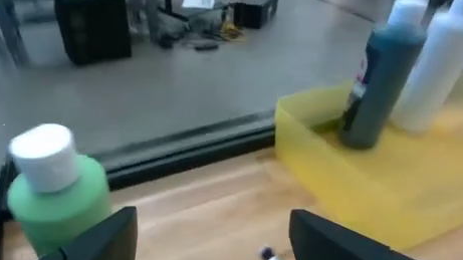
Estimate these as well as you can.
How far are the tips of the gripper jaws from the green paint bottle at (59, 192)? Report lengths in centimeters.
8.1 centimeters

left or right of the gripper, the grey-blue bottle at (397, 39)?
right

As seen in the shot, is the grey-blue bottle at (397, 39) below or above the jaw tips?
above

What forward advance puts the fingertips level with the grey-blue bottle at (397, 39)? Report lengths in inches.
9.4 inches

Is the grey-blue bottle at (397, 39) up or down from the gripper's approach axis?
up

